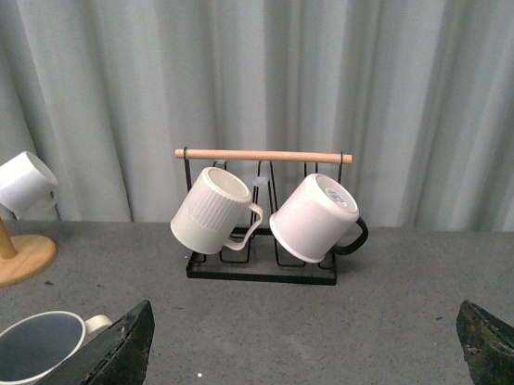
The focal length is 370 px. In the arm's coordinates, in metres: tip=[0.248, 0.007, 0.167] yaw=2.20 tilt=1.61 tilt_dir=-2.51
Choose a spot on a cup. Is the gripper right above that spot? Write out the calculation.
Cup: pixel (216, 201)
Going straight down, the gripper lands: below the image
Gap right in the image ≈ -0.079 m
Gap up in the image ≈ 0.352 m
Image right, in the arm's axes = (cos(yaw), sin(yaw)) = (cos(2.20), sin(2.20)) = (-0.589, 0.808)
Image up, in the arm's axes = (-sin(yaw), cos(yaw)) = (-0.808, -0.589)
Move = gap right × image right + gap up × image up = -0.079 × (-0.589, 0.808) + 0.352 × (-0.808, -0.589) = (-0.238, -0.271) m
Goal = tip + move = (0.248, 0.007) + (-0.238, -0.271) = (0.010, -0.264) m
Distance to move = √((-0.238)² + (-0.271)²) = 0.361 m
Lined up (within 0.02 m)? 0.361 ≥ 0.02, so no
